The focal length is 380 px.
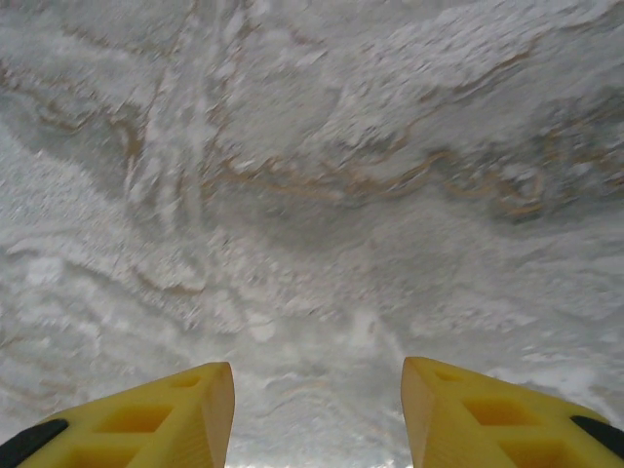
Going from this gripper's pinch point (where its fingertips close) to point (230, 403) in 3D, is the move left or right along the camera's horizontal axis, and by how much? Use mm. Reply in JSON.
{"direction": "left", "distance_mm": 21}

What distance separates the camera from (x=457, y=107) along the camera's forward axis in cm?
16.2

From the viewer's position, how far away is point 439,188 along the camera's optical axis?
161mm

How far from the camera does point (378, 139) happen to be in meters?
0.169

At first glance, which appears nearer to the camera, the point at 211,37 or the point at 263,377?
the point at 263,377

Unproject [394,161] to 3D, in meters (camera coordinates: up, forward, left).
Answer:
(0.032, 0.166, -0.035)

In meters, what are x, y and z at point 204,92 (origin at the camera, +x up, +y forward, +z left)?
(0.071, 0.190, 0.055)

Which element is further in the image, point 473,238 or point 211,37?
point 211,37

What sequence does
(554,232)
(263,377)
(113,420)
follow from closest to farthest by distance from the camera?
1. (113,420)
2. (554,232)
3. (263,377)

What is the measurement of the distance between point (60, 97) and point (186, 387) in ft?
0.671

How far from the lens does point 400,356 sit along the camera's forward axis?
159 mm

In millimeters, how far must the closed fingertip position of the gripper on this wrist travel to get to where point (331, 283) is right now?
76

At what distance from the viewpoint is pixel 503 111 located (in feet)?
0.519

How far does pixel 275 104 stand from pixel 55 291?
0.151 meters

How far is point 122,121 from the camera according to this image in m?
0.199

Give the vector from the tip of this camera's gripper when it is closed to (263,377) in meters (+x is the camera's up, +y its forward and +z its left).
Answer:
(-0.029, 0.077, 0.023)

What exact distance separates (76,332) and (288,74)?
16.8 centimetres

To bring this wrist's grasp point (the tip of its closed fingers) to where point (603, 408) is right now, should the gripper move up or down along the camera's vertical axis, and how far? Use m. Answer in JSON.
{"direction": "down", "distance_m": 0.027}

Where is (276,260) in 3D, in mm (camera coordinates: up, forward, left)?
(-12, 174, 17)

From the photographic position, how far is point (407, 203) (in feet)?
0.537

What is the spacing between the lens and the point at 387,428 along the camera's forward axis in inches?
6.20

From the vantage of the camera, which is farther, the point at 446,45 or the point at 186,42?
the point at 186,42

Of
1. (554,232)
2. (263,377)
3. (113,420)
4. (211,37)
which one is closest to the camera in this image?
(113,420)

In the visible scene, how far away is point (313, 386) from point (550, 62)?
0.169m

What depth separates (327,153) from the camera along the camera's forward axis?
0.173 m

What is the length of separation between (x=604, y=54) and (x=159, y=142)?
0.661 feet

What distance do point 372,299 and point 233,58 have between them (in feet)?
0.441
